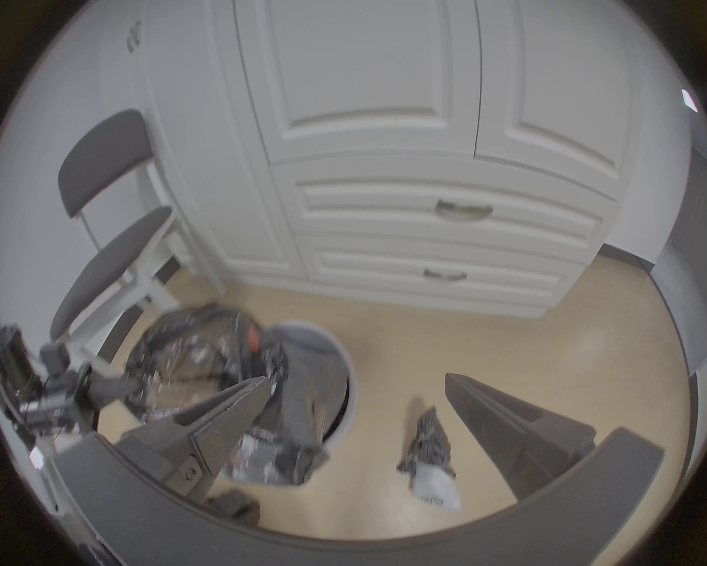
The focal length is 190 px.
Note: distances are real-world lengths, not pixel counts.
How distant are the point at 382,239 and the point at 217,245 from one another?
0.590 metres

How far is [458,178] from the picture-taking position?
0.286 meters

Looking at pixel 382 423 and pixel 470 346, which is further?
pixel 470 346

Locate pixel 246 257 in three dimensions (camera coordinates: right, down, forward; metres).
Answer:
(-0.373, -0.091, 0.608)

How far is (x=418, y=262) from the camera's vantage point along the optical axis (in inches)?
17.88

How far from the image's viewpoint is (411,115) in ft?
0.775

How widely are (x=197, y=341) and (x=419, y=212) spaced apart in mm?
424

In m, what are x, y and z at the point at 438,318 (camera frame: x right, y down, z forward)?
(0.262, 0.109, 0.553)

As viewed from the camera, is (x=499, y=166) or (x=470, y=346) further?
(x=470, y=346)

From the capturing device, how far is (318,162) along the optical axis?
32.8 cm

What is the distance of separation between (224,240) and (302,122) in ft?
1.570

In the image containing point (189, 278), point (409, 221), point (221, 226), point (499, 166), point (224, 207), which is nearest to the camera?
point (499, 166)

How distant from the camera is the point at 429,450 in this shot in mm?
248

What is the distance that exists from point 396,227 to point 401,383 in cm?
37.5

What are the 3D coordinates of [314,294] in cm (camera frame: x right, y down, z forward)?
(-13.9, 4.2, 67.5)

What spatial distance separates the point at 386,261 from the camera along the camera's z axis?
18.89 inches

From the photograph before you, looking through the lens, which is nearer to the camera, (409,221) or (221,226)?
(409,221)

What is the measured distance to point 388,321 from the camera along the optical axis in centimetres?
57.0

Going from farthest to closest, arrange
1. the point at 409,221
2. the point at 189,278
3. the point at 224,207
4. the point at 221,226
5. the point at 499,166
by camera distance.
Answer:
1. the point at 189,278
2. the point at 221,226
3. the point at 224,207
4. the point at 409,221
5. the point at 499,166

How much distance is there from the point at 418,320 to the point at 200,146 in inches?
30.20

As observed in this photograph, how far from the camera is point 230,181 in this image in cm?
39.3

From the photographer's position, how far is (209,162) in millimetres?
360

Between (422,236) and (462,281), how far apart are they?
18.0cm
